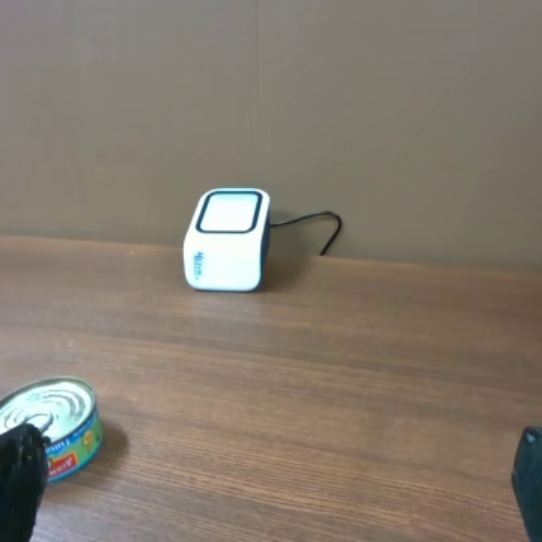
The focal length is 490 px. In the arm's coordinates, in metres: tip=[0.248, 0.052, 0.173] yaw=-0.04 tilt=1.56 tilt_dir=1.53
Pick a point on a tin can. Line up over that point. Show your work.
Tin can: pixel (54, 404)
Where the gripper would land: below the picture
Gap right in the picture: about -0.164 m
Gap up in the picture: about 0.198 m
Picture right, in the arm's axes = (cos(yaw), sin(yaw)) = (cos(-0.04), sin(-0.04)) = (0.999, -0.040)
Picture up, in the arm's axes = (-sin(yaw), cos(yaw)) = (0.040, 0.999)
Move = gap right * picture right + gap up * picture up = -0.164 * (0.999, -0.040) + 0.198 * (0.040, 0.999) = (-0.156, 0.204) m
Target = tip + move = (0.248, 0.052) + (-0.156, 0.204) = (0.092, 0.256) m
Length of the move = sqrt((-0.156)^2 + 0.204^2) = 0.257 m
Lined up before moving (within 0.02 m)? 0.257 >= 0.02, so no
